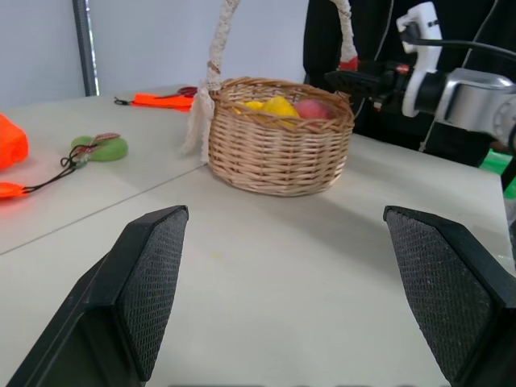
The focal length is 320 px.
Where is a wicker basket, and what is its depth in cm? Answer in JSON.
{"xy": [262, 152], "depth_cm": 36.4}
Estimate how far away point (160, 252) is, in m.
0.078
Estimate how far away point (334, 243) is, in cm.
31.9
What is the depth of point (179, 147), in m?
0.485
